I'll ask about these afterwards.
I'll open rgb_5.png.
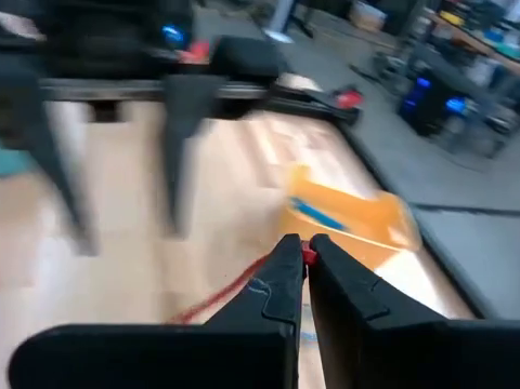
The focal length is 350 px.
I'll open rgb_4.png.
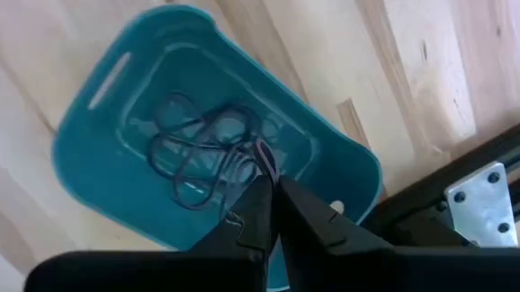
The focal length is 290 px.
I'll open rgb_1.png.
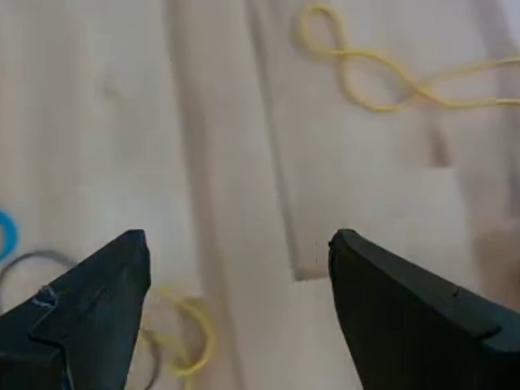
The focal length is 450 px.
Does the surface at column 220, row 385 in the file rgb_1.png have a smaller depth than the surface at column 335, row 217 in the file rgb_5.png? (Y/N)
Y
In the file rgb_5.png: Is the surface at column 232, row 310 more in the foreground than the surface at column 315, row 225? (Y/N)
Y
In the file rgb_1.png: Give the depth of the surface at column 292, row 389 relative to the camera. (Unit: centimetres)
21.7
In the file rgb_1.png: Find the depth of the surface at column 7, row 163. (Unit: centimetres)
21.0
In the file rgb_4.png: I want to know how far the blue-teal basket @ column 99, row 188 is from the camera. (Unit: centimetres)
14.2
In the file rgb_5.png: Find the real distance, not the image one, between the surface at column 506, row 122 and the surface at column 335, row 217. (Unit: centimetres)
345.8
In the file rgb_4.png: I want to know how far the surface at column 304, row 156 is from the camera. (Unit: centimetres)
21.1
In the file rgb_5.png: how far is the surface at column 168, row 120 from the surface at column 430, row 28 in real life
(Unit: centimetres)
426.1
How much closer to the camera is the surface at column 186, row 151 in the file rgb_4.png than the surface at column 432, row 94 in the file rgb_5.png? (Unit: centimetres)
286.9
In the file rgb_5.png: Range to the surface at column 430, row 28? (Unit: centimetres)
359.8
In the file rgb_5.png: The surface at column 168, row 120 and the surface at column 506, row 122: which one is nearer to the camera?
surface at column 168, row 120
